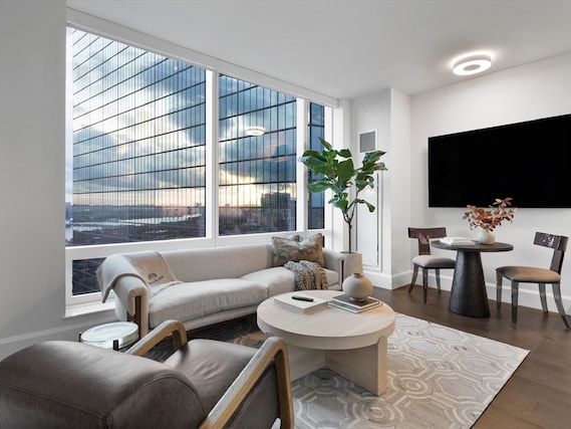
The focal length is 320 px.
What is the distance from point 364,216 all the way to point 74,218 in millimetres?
3571

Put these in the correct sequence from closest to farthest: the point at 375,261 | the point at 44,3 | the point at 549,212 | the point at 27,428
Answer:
the point at 27,428
the point at 44,3
the point at 549,212
the point at 375,261

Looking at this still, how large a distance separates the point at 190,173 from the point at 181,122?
59 cm

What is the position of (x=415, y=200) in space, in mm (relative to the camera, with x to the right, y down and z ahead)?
(1939, -208, 4600)

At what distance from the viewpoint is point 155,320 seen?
2.27 metres

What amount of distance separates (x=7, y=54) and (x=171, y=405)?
9.60 ft

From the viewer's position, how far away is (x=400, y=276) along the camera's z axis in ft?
14.8

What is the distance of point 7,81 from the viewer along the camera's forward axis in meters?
2.44

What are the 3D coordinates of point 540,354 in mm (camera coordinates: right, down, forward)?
(2001, 1094, 2394)

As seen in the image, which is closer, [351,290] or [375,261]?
[351,290]

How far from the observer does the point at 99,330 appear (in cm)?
206

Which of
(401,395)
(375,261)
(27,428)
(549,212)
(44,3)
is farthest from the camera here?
(375,261)

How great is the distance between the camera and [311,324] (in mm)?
1946

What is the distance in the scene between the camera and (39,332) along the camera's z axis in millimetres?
2548

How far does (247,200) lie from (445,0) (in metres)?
2.94

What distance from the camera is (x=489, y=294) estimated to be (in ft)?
12.6

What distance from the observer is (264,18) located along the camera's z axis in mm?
2797

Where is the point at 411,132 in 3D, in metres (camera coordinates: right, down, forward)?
(1.90, -1.23, 4.64)

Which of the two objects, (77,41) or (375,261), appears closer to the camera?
(77,41)

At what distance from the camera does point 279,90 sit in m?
4.26

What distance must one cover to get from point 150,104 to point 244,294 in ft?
7.61

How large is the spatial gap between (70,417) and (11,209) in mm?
2381
